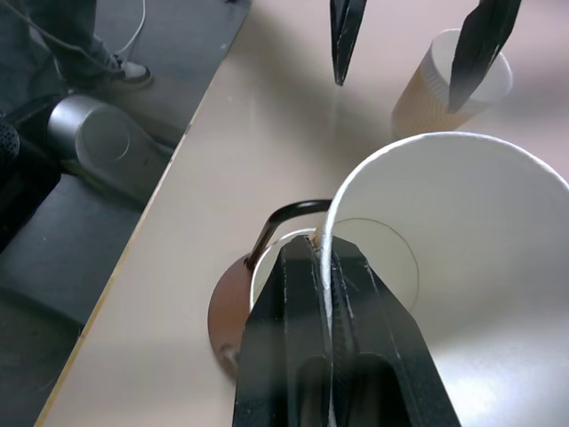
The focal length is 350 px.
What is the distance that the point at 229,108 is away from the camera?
1.019ft

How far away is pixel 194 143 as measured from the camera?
0.959 feet

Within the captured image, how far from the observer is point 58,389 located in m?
0.23

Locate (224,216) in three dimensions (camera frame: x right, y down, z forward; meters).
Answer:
(-0.043, 0.003, 0.276)

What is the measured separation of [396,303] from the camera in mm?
65

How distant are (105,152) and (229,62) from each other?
16.7cm

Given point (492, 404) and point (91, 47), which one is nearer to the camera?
point (492, 404)

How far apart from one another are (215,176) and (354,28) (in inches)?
6.60

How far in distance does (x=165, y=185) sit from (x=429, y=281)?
0.674ft

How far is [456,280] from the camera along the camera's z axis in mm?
135

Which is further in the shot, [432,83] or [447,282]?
[432,83]

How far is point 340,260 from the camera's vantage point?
0.242ft

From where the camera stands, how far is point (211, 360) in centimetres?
23.9

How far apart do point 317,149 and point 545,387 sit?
9.38 inches

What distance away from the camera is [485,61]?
15.7cm

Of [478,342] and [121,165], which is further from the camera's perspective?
[121,165]

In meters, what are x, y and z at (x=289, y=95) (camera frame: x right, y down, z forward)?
(0.009, -0.109, 0.326)

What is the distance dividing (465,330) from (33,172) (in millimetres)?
376

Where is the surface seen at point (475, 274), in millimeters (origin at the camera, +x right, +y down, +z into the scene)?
(72, 22, 127)

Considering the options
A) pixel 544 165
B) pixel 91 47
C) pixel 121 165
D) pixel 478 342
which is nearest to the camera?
pixel 544 165

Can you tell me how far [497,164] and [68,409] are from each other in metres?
0.27

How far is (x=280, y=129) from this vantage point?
1.021 feet

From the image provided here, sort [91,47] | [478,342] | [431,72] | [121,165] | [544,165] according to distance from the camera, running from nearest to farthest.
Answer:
[544,165] → [478,342] → [431,72] → [121,165] → [91,47]
